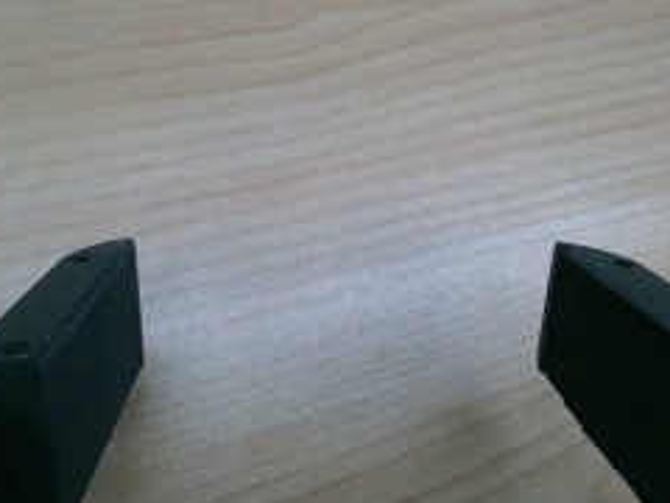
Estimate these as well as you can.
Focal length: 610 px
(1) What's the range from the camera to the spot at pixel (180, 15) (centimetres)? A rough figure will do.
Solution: 15
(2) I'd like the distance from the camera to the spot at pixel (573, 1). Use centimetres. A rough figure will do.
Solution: 18
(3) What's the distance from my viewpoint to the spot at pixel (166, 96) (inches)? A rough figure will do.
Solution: 5
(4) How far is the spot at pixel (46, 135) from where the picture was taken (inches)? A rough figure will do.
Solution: 5
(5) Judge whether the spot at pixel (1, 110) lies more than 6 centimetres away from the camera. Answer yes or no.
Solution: yes
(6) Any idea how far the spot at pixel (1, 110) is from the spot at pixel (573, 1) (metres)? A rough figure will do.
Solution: 0.16
